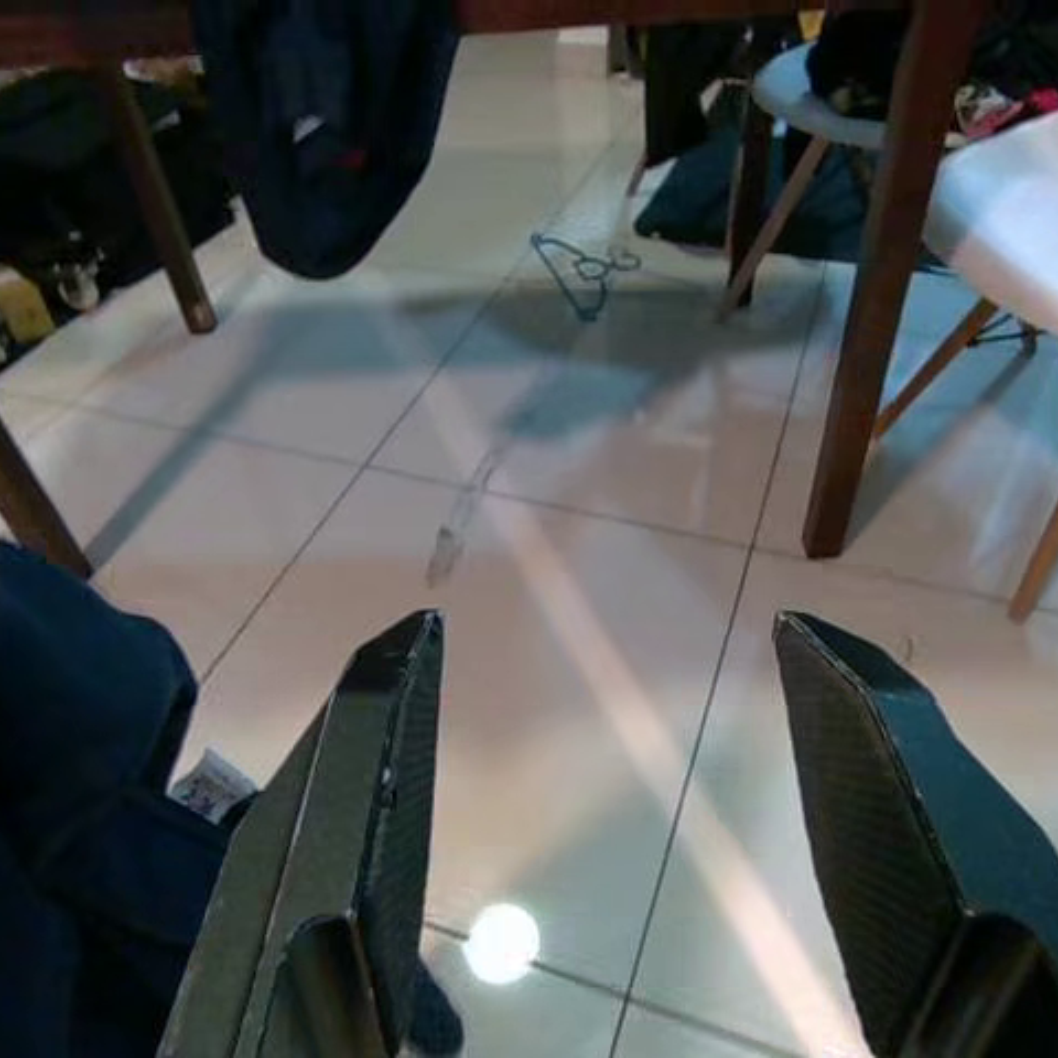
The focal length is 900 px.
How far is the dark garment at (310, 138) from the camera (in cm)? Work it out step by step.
Physical size ≈ 16.5 cm
Opposite edges: (223, 138), (435, 138)
Apparent size = 435 − 223 = 212 px
Distance = focal length × physical size / apparent size = 900 × 16.5 / 212 = 70.0 cm
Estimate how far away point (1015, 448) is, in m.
1.201
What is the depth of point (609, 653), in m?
1.009
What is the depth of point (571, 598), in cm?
106.9
